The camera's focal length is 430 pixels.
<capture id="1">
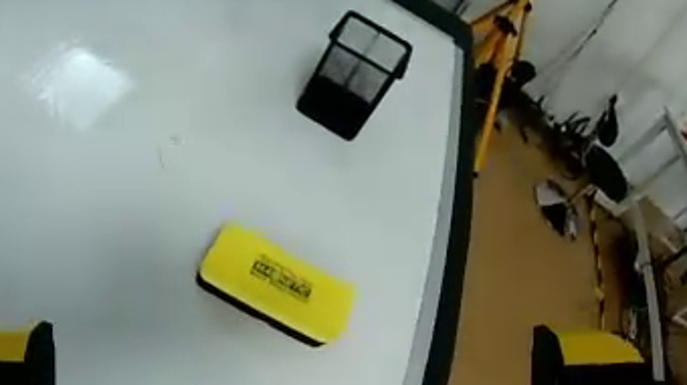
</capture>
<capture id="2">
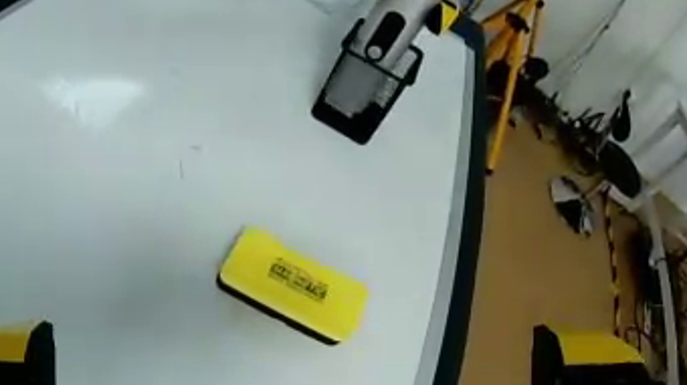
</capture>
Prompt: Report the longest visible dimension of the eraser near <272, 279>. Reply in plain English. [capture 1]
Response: Roughly 0.115 metres.

